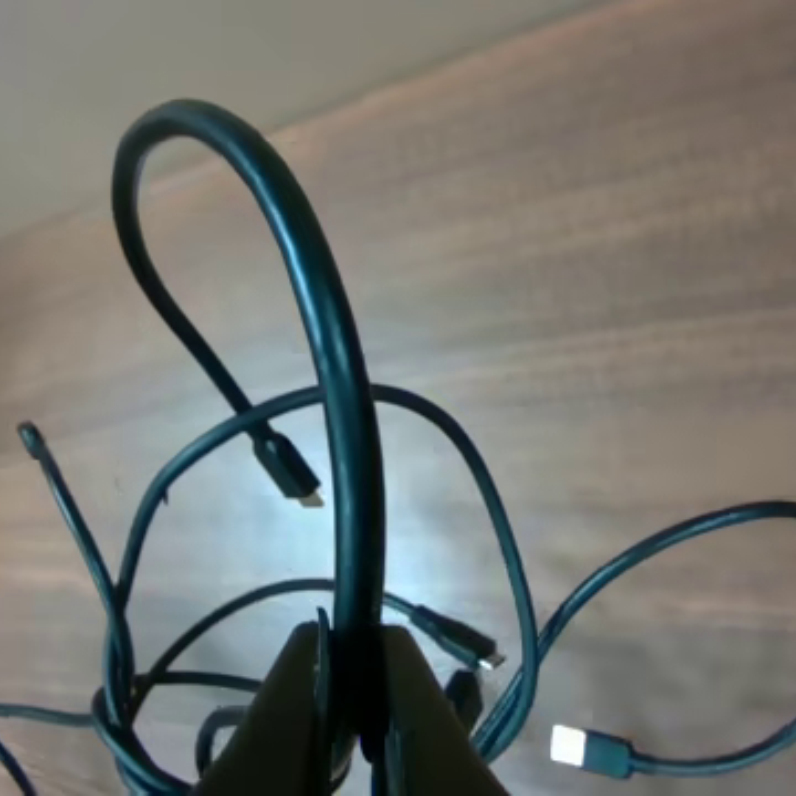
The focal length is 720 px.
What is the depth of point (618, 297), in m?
0.394
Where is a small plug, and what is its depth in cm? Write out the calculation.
Position in the image: (467, 644)
Edges: (412, 615), (501, 664)
Size in pixels = √((501 − 412)² + (664 − 615)²) = 102 px
Physical size ≈ 5.5 cm
Depth = focal length × physical size ÷ size in pixels = 720 × 5.5 ÷ 102 = 38.8 cm
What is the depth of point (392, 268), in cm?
48.9
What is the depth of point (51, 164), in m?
0.682
